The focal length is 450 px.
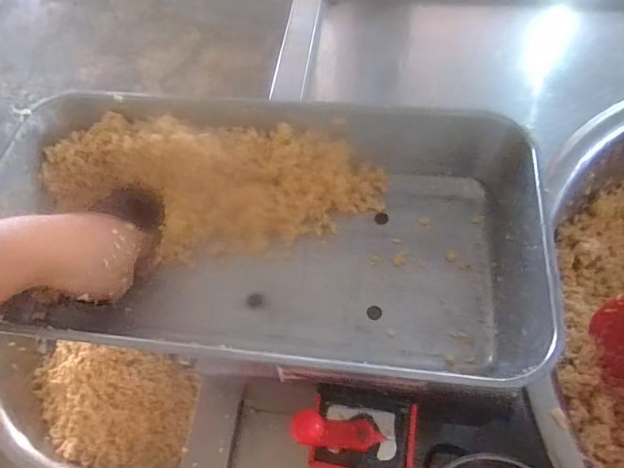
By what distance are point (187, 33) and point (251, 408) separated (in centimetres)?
207.9

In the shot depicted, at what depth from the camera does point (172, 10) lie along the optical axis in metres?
2.259

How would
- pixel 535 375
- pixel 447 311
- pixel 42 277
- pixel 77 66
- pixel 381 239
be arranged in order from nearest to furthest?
pixel 535 375
pixel 42 277
pixel 447 311
pixel 381 239
pixel 77 66

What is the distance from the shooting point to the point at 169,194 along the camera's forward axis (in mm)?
374

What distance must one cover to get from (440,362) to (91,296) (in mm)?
244

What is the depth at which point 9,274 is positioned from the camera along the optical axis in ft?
0.867

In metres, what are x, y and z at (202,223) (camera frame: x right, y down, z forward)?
(-0.087, -0.008, 0.369)

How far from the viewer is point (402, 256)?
1.142 feet

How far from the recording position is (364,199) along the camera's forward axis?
37.2 cm

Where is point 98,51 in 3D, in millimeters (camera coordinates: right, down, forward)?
(-972, -830, 2134)

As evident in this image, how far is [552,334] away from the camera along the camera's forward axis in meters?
0.249

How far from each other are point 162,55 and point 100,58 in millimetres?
279

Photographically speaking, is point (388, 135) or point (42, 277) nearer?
point (42, 277)

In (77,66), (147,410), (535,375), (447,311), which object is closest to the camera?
(535,375)

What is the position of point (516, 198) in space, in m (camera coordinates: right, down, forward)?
(0.147, -0.025, 0.323)

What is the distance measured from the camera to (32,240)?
0.272 m

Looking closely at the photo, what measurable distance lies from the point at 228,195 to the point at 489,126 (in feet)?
0.675

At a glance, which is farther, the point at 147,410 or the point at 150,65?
the point at 150,65

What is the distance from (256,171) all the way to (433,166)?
143 mm

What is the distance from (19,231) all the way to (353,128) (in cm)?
23.7

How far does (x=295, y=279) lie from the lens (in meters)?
0.348

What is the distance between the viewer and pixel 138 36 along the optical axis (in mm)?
2173
